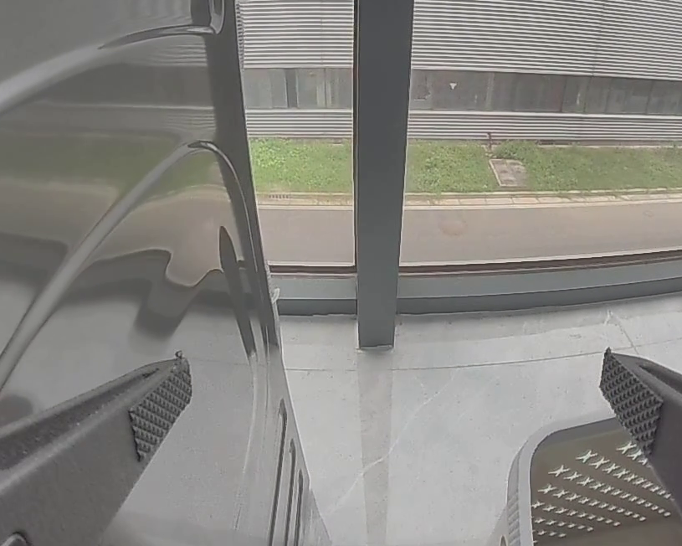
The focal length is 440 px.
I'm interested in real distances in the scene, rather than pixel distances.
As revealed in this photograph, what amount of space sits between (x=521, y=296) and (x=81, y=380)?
85.3 centimetres

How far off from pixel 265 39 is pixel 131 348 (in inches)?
22.51

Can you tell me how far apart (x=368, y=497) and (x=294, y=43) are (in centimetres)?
67.0

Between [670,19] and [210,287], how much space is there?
2.705 ft

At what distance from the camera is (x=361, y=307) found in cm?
76.0

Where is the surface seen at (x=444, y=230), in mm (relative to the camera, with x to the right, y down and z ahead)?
(204, -79, 849)

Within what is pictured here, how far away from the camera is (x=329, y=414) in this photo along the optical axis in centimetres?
73.1

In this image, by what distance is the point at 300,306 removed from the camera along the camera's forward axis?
2.876 feet

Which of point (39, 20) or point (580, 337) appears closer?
point (39, 20)

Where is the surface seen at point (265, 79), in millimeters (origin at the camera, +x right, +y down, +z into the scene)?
(-123, -294, 631)

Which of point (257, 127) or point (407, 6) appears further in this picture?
point (257, 127)

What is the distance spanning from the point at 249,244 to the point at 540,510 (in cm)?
40.4

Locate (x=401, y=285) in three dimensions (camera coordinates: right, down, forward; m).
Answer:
(0.119, 0.026, 0.879)

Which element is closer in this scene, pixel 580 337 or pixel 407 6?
pixel 407 6

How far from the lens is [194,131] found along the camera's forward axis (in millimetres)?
195

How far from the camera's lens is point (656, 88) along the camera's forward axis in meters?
0.624

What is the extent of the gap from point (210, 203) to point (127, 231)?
0.271 ft

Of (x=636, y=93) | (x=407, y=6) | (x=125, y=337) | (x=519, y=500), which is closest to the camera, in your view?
(x=125, y=337)

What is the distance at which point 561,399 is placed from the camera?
71.2 centimetres

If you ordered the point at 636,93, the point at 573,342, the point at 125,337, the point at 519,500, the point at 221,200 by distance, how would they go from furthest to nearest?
the point at 573,342 → the point at 636,93 → the point at 519,500 → the point at 221,200 → the point at 125,337

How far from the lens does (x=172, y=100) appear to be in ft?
0.549

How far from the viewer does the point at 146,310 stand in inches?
6.34

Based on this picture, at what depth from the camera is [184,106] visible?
179 millimetres
